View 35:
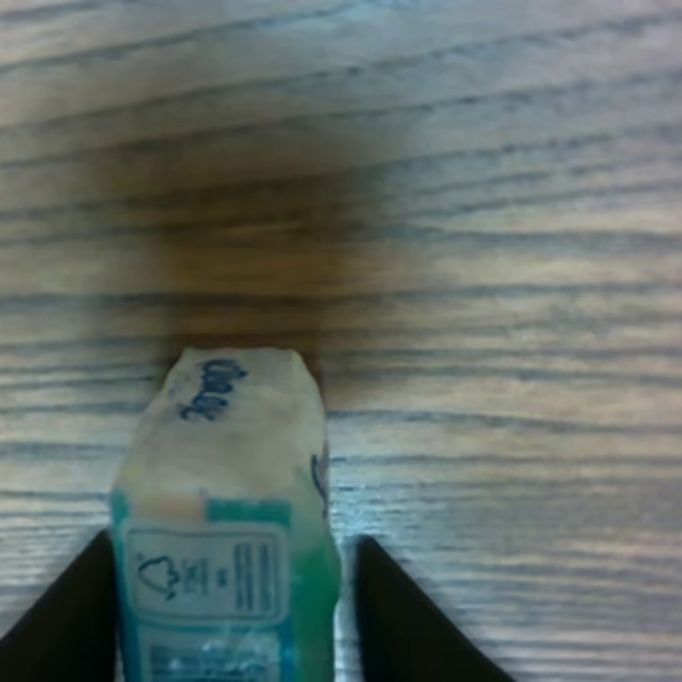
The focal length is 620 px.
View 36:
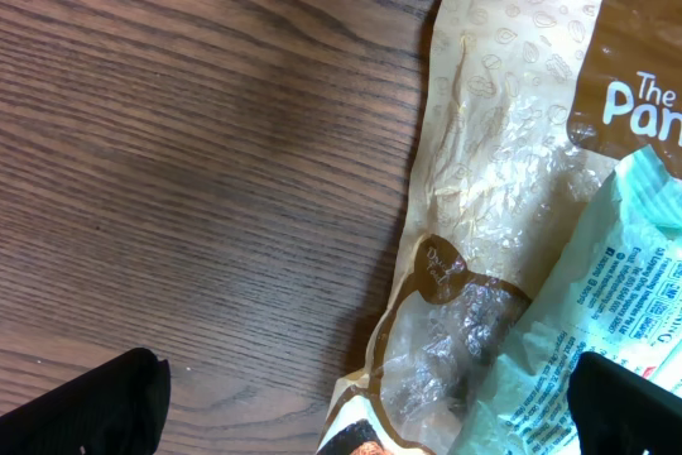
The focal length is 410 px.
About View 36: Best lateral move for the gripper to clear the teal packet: left.
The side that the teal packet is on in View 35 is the left.
